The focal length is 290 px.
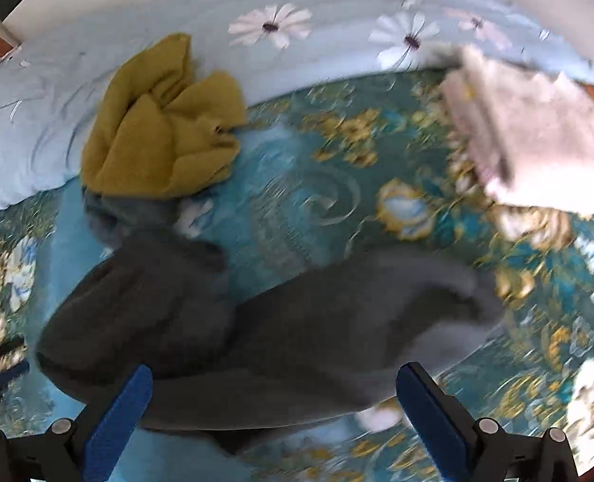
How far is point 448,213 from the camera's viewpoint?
1.160ft

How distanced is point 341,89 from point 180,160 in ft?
0.990

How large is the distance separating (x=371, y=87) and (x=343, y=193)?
9.11 inches

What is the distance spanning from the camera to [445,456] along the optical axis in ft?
0.200

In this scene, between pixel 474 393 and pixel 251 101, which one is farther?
pixel 251 101

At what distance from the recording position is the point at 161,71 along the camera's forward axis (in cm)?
41.5

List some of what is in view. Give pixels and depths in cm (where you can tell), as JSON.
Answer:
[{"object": "mustard yellow garment", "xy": [165, 131], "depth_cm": 39.1}, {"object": "light blue daisy-print quilt", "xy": [274, 27]}, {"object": "teal floral bedspread", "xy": [368, 183], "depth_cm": 39.0}, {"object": "dark grey garment", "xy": [274, 330], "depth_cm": 31.2}]

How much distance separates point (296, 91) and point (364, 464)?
0.584m

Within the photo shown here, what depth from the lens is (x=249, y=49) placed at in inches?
18.55

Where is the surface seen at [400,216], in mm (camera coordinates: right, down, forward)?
(136, -35, 365)

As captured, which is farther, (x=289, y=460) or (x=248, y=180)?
(x=248, y=180)

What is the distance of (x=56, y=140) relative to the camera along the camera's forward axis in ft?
1.562

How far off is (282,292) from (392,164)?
23.9 centimetres

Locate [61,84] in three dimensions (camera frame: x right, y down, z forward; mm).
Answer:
(-589, -447, 488)

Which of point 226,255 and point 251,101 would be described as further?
point 251,101

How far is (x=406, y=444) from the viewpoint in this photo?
0.261 meters

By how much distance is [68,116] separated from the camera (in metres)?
0.481

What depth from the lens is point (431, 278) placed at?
0.301m
